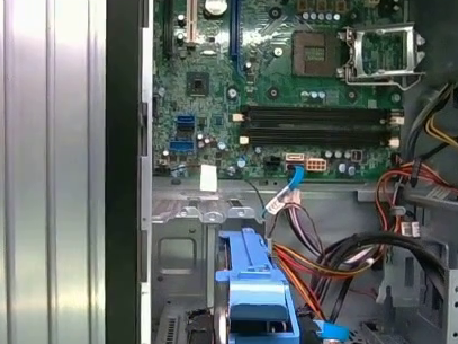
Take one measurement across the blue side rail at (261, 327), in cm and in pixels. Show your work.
True span ≈ 2.2 cm
Opposite edges: (225, 331), (298, 325)
Span in the image = √((298 - 225)² + (331 - 325)²) = 73 px
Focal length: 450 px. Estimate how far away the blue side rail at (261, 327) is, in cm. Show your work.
Distance from the camera = focal length · true span / span in the image = 450 · 2.2 / 73 = 13.6 cm
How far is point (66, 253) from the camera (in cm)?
43.2
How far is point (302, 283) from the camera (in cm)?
37.4
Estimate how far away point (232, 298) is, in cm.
13.1
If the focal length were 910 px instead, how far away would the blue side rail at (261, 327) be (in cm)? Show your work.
Distance from the camera = focal length · true span / span in the image = 910 · 2.2 / 73 = 27.4 cm
